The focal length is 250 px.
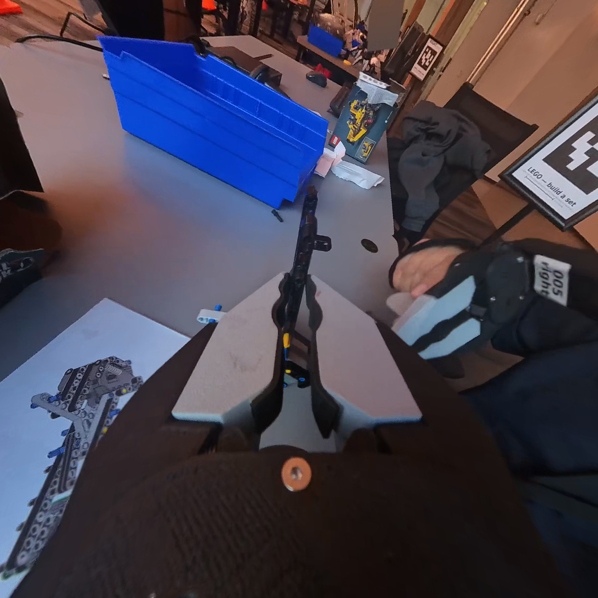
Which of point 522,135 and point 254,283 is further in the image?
point 522,135

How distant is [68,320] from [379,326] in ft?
0.803

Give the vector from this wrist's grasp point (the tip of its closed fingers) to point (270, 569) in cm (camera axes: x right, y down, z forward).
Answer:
(-0.4, 5.7, -11.3)

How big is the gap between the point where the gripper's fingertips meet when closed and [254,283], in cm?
15.9

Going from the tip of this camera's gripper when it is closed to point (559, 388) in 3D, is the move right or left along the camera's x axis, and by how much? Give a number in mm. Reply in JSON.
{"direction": "right", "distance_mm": 302}

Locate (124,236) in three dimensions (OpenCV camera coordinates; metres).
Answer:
(-0.191, -0.068, 0.274)

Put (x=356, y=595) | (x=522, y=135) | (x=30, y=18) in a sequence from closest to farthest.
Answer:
(x=356, y=595), (x=522, y=135), (x=30, y=18)

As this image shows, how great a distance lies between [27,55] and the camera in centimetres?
41.4

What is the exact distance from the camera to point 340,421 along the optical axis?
6.9 centimetres

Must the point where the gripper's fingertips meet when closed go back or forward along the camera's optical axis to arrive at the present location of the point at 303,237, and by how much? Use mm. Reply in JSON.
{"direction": "back", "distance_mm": 27}

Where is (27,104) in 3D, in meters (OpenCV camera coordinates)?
(-0.372, -0.268, 0.345)

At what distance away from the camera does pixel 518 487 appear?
263 millimetres

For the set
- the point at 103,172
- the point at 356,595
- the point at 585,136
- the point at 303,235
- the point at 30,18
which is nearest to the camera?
the point at 356,595

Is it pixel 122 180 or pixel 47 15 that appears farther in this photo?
pixel 47 15

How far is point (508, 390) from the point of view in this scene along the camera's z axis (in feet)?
1.093

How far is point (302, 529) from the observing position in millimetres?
43

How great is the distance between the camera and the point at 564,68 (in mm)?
3714

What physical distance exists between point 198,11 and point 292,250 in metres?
4.235

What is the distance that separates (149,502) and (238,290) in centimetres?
25.0

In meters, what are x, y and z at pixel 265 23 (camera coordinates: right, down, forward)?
(-0.594, -4.889, 4.453)

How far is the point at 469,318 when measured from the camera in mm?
224

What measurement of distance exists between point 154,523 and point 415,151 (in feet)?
3.852

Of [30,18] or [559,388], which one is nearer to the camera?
[559,388]

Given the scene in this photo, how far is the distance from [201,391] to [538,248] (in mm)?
293

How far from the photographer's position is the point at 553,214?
2.322ft

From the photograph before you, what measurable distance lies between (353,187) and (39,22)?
336.4 cm

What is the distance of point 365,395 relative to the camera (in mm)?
69
